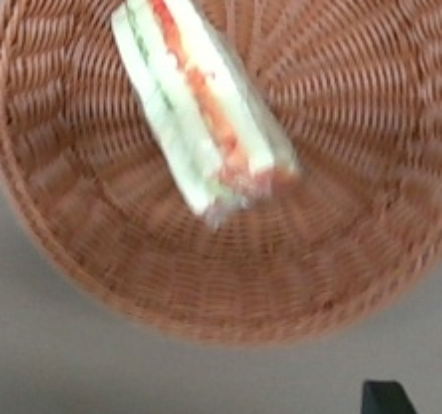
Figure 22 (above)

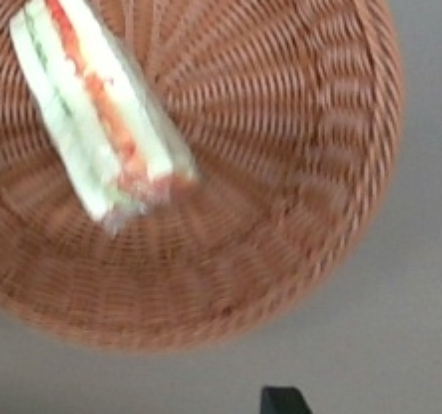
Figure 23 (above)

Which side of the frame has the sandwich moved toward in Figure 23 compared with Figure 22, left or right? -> Left
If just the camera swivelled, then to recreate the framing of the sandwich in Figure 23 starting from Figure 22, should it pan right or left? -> Right
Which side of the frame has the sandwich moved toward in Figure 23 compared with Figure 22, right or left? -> Left
